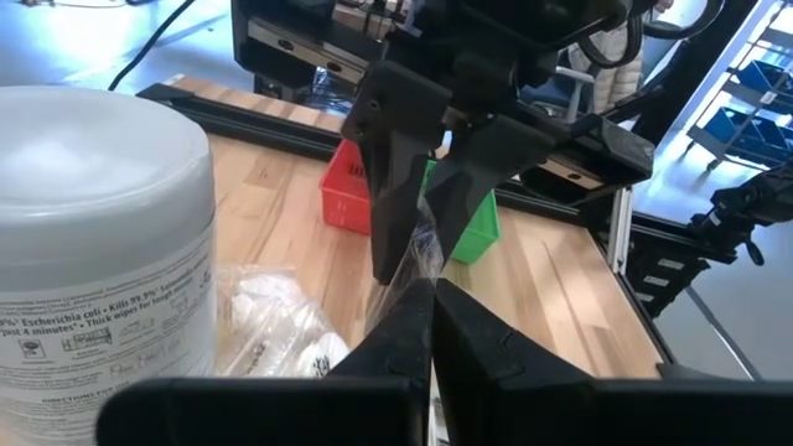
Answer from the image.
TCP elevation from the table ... 23.6 centimetres
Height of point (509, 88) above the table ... 27.3 centimetres
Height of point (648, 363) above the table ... 0.0 centimetres
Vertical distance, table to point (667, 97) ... 22.8 centimetres
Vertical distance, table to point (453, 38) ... 28.4 centimetres
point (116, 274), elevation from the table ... 18.9 centimetres
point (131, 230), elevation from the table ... 20.6 centimetres
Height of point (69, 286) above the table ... 18.8 centimetres
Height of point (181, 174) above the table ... 21.6 centimetres
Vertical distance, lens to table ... 31.2 centimetres
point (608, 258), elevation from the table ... 0.0 centimetres
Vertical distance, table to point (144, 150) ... 21.7 centimetres
